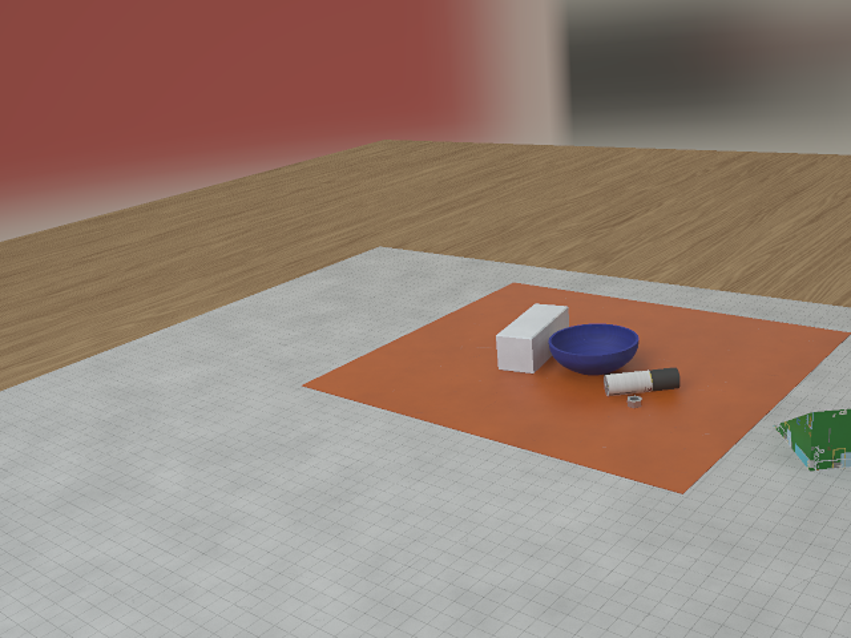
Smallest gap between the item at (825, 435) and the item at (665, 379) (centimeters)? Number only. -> 10.4
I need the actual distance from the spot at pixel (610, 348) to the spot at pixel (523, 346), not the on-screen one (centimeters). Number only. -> 10.0
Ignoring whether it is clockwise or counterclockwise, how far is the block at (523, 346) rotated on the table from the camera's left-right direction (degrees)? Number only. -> 61
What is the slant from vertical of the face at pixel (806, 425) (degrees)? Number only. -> 0
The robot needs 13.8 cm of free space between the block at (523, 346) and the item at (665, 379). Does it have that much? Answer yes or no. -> No
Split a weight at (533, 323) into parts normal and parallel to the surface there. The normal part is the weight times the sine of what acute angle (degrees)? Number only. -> 89
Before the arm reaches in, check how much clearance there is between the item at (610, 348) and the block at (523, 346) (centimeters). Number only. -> 0.7
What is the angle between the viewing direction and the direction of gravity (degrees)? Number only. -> 71
